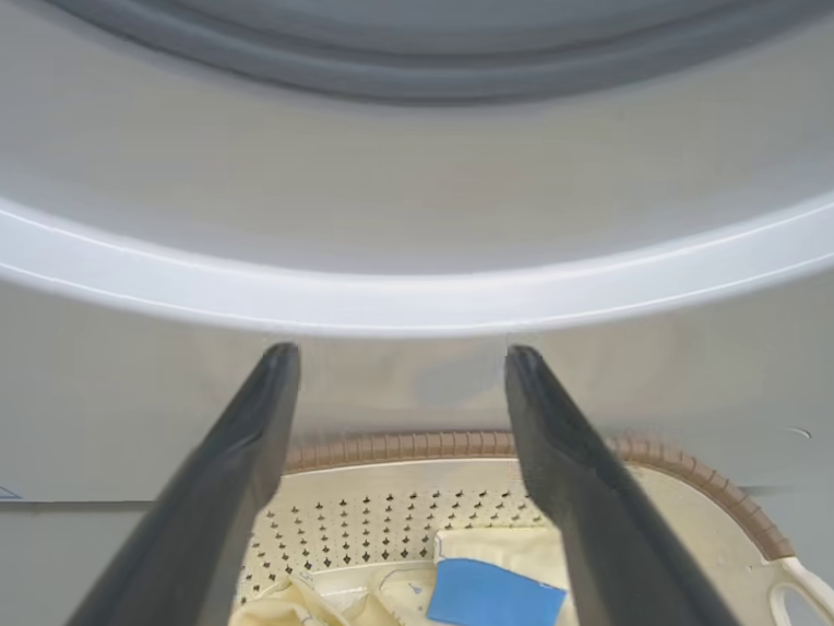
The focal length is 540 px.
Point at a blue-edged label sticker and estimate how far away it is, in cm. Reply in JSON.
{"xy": [487, 599], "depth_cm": 27.0}
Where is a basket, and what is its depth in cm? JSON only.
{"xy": [381, 489], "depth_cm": 26.5}
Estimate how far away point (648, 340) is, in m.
0.19
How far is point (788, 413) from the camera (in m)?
0.24
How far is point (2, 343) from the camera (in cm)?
18.8
